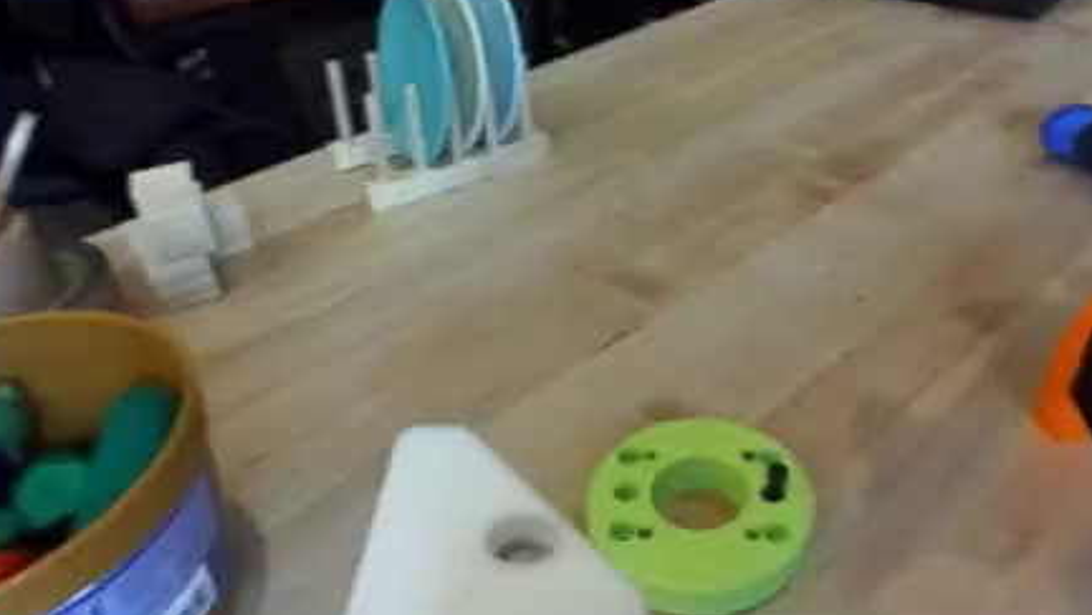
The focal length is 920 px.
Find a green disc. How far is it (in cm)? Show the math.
Location: (701, 502)
Endpoints: (587, 518), (812, 518)
Apparent size = 812 - 587 = 225 px
Actual size: about 8.6 cm
Distance from the camera = focal length * actual size / apparent size = 920 * 8.6 / 225 = 35.2 cm
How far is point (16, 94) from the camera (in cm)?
148.7
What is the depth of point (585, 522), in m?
0.373
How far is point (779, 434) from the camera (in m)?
0.411
